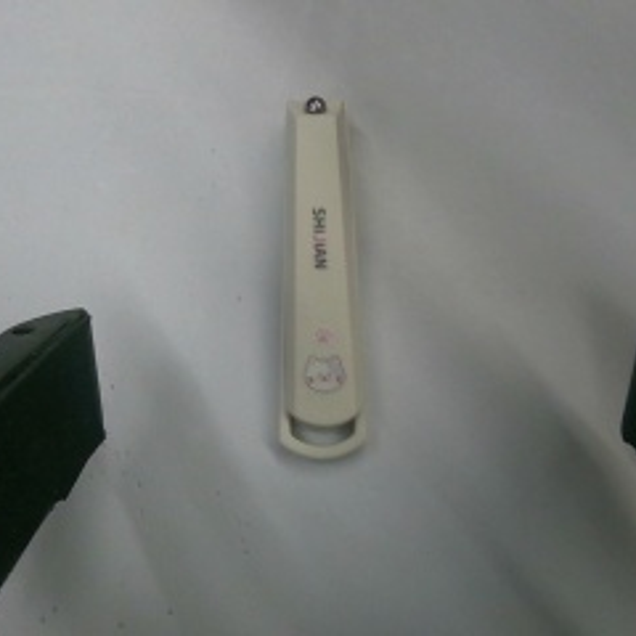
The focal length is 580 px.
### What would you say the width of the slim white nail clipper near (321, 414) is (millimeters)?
13 mm

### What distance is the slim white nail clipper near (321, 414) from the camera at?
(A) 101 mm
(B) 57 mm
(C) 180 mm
A

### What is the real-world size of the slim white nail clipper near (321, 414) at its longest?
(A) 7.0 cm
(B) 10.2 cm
A

